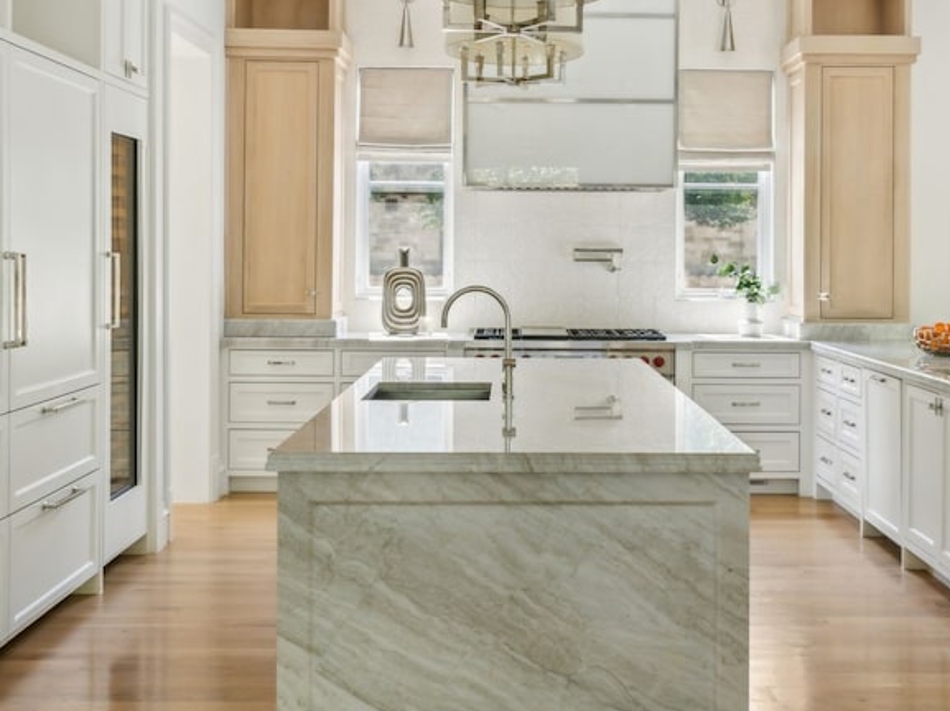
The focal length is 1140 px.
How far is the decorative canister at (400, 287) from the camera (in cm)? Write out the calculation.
Opposite edges: (404, 248), (403, 335)
Real span ≈ 37.9 cm
Span in the image = sqrt((404 - 403)^2 + (335 - 248)^2) = 87 px
Depth = focal length * real span / span in the image = 1140 * 37.9 / 87 = 496.6 cm
